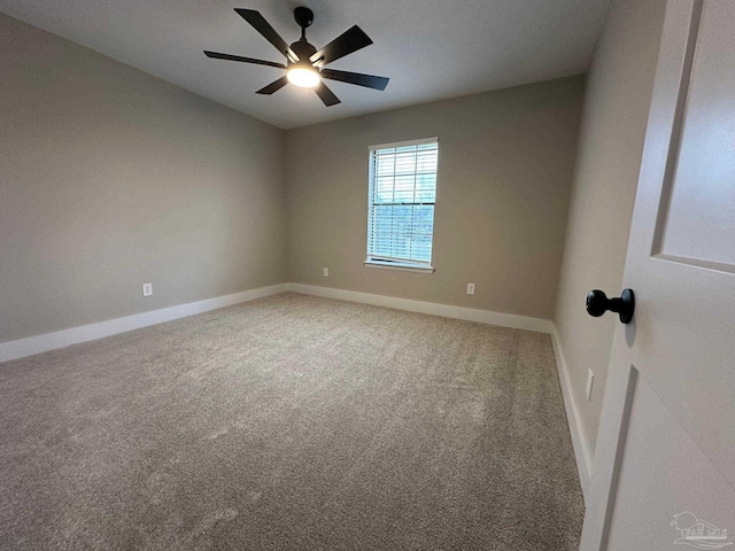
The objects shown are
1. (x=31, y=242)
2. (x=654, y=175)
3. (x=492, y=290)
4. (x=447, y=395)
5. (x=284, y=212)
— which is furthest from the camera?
(x=284, y=212)

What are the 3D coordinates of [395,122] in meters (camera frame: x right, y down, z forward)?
(0.34, -1.84, 3.48)

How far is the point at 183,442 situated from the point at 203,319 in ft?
6.71

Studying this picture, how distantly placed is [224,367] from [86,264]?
1.67m

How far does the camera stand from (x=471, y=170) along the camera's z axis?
10.3ft

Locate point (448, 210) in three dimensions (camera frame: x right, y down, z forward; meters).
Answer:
(0.93, -0.74, 3.33)

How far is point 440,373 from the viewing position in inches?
83.8

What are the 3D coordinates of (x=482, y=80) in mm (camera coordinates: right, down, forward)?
(1095, -1847, 2750)

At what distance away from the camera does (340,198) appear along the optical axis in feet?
13.1

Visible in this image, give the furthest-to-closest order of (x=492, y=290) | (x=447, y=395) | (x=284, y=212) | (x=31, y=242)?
(x=284, y=212) → (x=492, y=290) → (x=31, y=242) → (x=447, y=395)

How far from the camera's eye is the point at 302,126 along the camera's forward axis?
163 inches

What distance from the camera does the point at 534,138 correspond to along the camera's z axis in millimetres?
2807

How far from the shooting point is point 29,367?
2.09 m

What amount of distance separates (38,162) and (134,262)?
101cm

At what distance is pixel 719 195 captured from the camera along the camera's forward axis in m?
0.36

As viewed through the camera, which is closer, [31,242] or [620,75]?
[620,75]

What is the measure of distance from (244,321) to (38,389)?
1535mm

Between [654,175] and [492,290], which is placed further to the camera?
[492,290]

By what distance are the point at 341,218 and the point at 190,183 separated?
5.99 ft

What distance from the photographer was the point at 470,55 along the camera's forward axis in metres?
2.36

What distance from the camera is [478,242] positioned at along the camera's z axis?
3.22 meters

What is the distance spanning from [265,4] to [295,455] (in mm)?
2672

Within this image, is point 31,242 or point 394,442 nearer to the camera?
point 394,442
